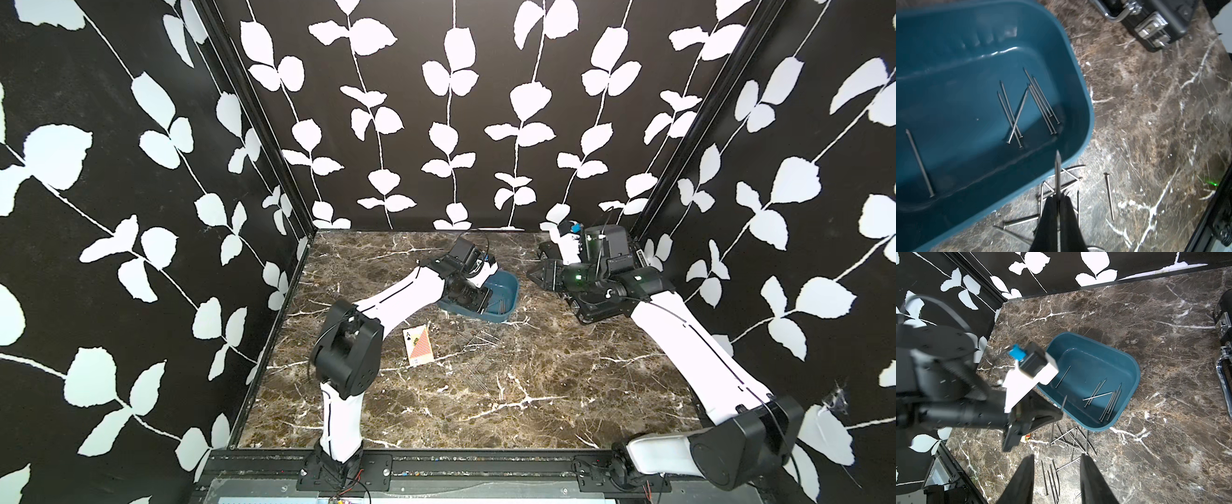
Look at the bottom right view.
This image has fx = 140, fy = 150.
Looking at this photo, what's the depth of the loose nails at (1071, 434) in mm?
371 mm

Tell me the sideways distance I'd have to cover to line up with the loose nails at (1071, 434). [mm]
right 40 mm

